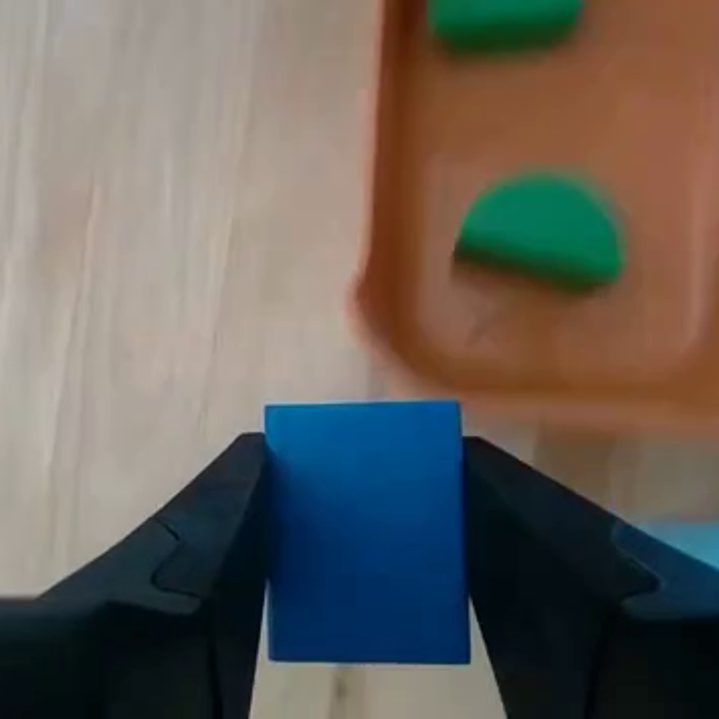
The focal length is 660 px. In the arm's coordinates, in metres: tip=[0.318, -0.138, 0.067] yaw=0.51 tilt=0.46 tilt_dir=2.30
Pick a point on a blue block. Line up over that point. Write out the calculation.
Blue block: pixel (366, 457)
Spot straight below the gripper: (358, 476)
Offset right in the image ~ 0.002 m
Offset up in the image ~ 0.003 m
Image right, in the arm's axes = (cos(yaw), sin(yaw)) = (cos(0.51), sin(0.51)) = (0.873, 0.488)
Image up, in the arm's axes = (-sin(yaw), cos(yaw)) = (-0.488, 0.873)
Move = offset right * image right + offset up * image up = 0.002 * (0.873, 0.488) + 0.003 * (-0.488, 0.873) = (0.000, 0.004) m
Goal = tip + move = (0.318, -0.138) + (0.000, 0.004) = (0.318, -0.134) m
Distance to move = sqrt(0.000**2 + 0.004**2) = 0.004 m
Lined up before the move (within 0.02 m)? 0.004 < 0.02, so yes
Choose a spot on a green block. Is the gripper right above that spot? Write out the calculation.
Green block: pixel (542, 231)
Spot straight below the gripper: (358, 476)
Offset right in the image ~ 0.044 m
Offset up in the image ~ 0.056 m
Image right, in the arm's axes = (cos(yaw), sin(yaw)) = (cos(0.51), sin(0.51)) = (0.873, 0.488)
Image up, in the arm's axes = (-sin(yaw), cos(yaw)) = (-0.488, 0.873)
Move = offset right * image right + offset up * image up = 0.044 * (0.873, 0.488) + 0.056 * (-0.488, 0.873) = (0.011, 0.070) m
Goal = tip + move = (0.318, -0.138) + (0.011, 0.070) = (0.329, -0.068) m
Distance to move = sqrt(0.011**2 + 0.070**2) = 0.071 m
Lined up (within 0.02 m)? 0.071 >= 0.02, so no
